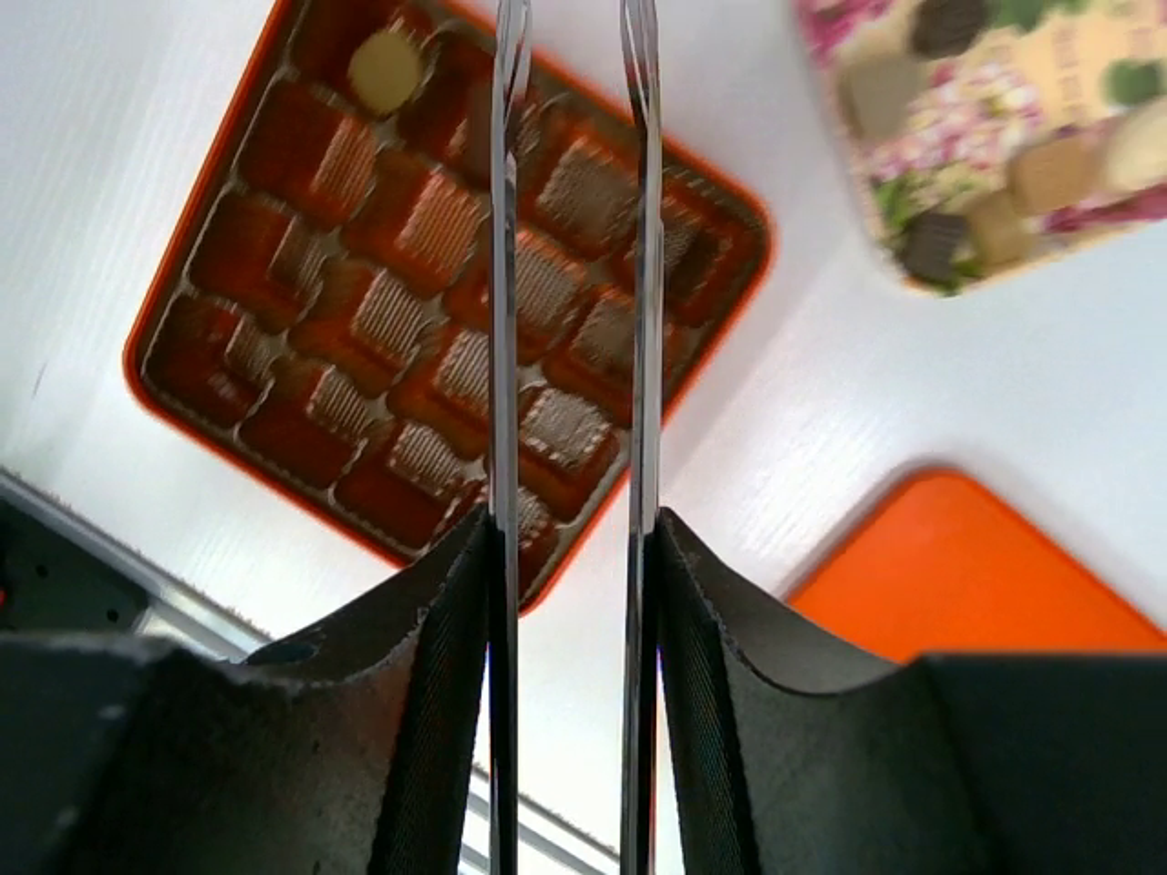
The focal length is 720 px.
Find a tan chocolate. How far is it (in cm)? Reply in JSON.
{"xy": [1054, 172], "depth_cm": 25.4}
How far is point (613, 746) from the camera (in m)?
0.34
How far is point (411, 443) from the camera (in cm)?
29.7
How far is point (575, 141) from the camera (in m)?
0.27
